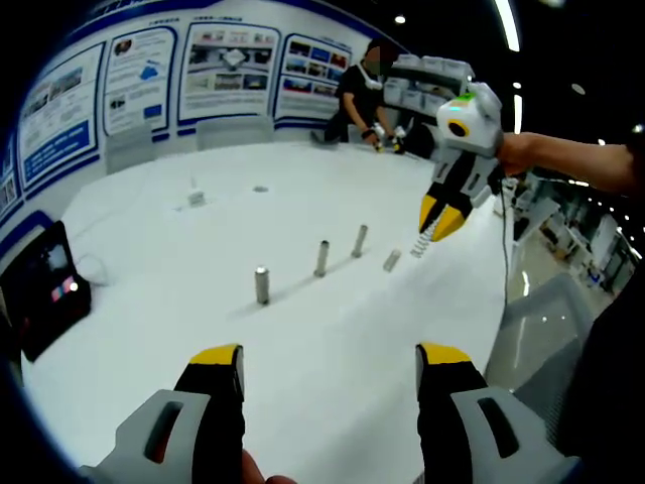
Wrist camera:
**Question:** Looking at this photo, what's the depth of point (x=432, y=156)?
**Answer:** Relative to the camera, point (x=432, y=156) sits at a depth of 2039 mm.

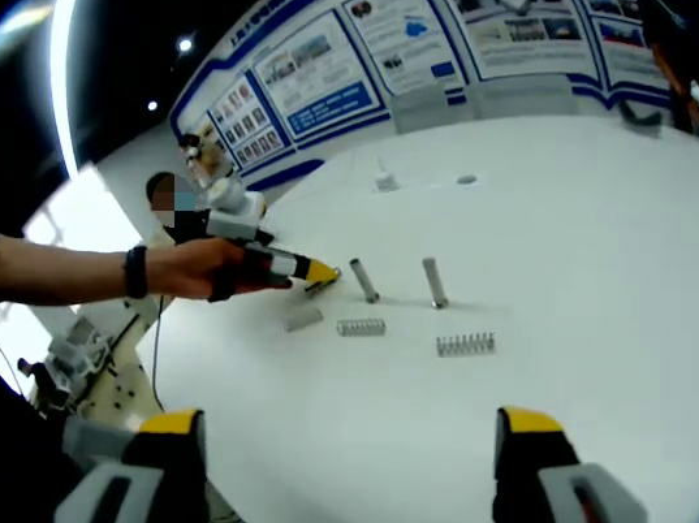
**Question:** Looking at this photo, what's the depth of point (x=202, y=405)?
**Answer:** Relative to the camera, point (x=202, y=405) sits at a depth of 285 mm.

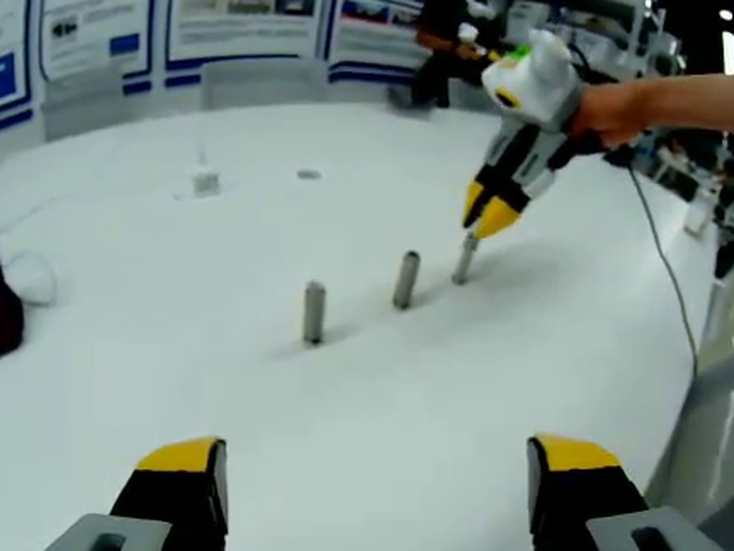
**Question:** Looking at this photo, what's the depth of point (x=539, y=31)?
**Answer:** Relative to the camera, point (x=539, y=31) sits at a depth of 218 mm.

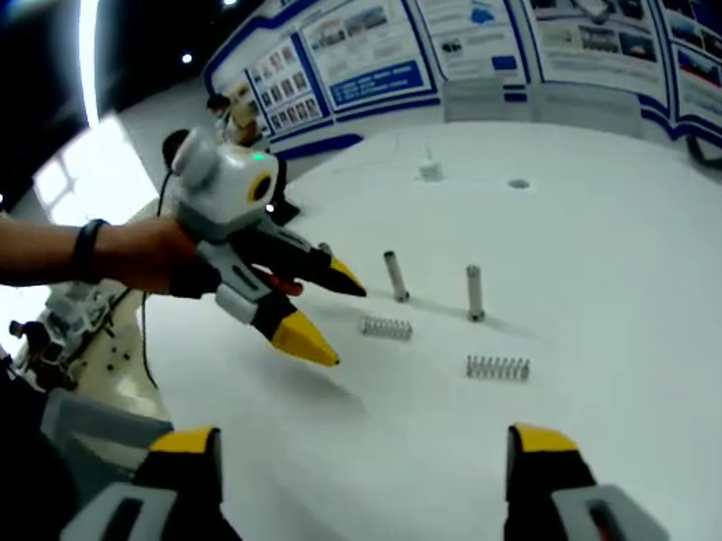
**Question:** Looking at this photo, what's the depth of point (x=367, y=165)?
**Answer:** Relative to the camera, point (x=367, y=165) sits at a depth of 754 mm.

